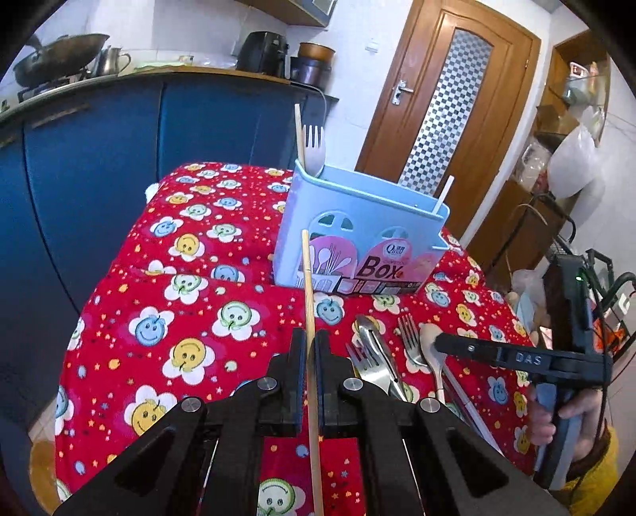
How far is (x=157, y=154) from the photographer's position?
527 millimetres

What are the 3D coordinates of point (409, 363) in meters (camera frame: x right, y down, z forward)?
(0.090, 0.086, 0.207)

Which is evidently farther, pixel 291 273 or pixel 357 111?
pixel 357 111

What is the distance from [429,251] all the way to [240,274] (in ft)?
0.676

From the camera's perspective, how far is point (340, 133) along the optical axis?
1.452 metres

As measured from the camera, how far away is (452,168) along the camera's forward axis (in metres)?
1.272

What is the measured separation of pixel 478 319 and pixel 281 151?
3.890 ft

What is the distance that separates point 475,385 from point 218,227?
0.343 meters

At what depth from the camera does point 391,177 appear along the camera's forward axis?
146.8 cm

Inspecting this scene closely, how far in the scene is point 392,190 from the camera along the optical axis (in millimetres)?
254

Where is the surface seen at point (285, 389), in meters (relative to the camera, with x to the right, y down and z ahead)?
(-0.010, 0.041, 0.079)

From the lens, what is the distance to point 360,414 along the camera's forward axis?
68 mm

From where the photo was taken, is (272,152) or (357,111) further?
(357,111)

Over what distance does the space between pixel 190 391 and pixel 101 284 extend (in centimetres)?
13.6

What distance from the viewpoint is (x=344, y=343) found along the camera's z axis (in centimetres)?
20.9

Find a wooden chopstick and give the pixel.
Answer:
(308, 302)

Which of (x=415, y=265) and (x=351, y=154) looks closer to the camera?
(x=415, y=265)

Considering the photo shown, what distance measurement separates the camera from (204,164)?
424mm
